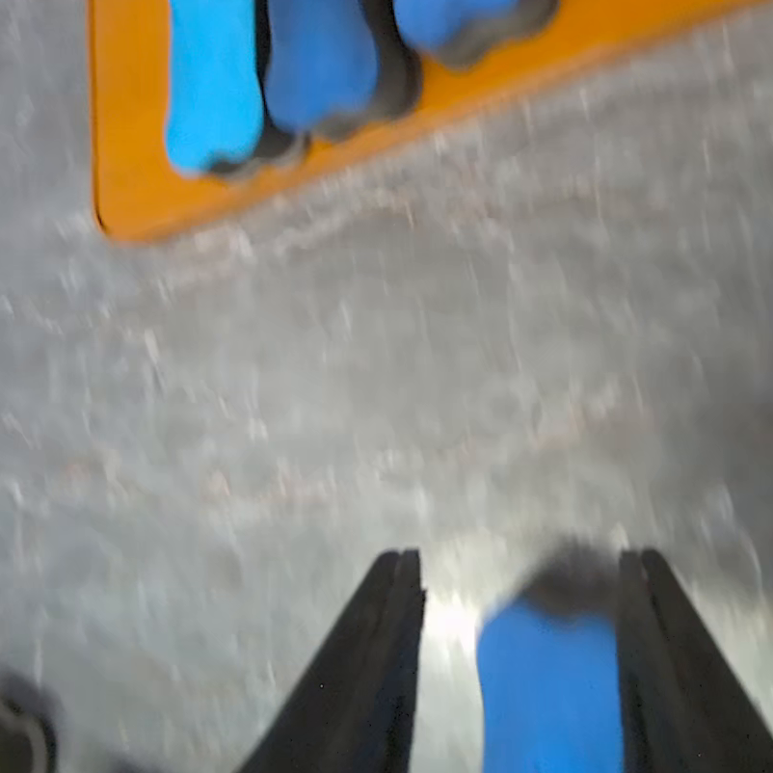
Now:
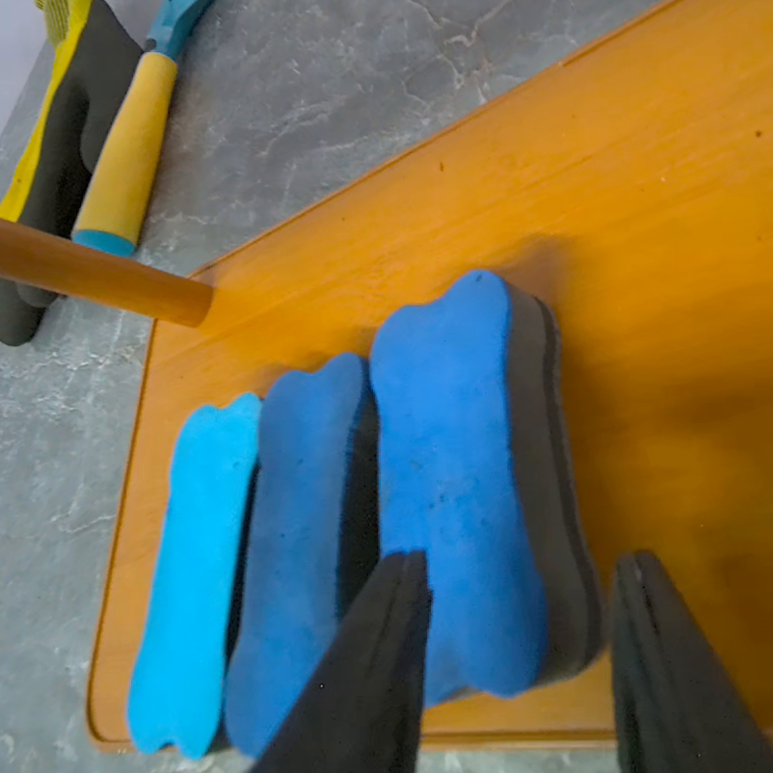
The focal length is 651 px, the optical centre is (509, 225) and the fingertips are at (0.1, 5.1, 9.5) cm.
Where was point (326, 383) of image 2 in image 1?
out of view
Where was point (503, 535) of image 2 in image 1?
out of view
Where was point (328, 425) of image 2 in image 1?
out of view
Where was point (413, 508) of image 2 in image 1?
out of view
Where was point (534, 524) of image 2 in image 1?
out of view
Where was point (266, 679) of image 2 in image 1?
[305, 73]
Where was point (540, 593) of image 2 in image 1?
out of view
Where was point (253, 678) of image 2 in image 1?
[292, 78]
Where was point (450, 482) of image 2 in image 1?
out of view
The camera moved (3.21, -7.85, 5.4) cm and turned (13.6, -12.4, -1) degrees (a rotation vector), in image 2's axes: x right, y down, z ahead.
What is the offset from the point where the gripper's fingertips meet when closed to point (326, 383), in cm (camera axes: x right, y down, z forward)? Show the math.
Same point in image 1: out of view, so can't triangulate
Depth ≈ 14.7 cm
Right of the camera ≈ -4.2 cm
Down from the camera ≈ 3.3 cm
Offset = (right, down, depth) - fingertips = (-4.2, 3.3, 14.7) - (0.1, 5.1, 9.5) = (-4.3, -1.8, 5.2) cm
Between the fingers? no
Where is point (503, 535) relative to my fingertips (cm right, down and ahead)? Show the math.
Same point in image 1: out of view, so can't triangulate
Depth ≈ 10.6 cm
Right of the camera ≈ -0.1 cm
Down from the camera ≈ 4.7 cm
Offset = (right, down, depth) - fingertips = (-0.1, 4.7, 10.6) - (0.1, 5.1, 9.5) = (-0.2, -0.4, 1.1) cm
Between the fingers? maybe
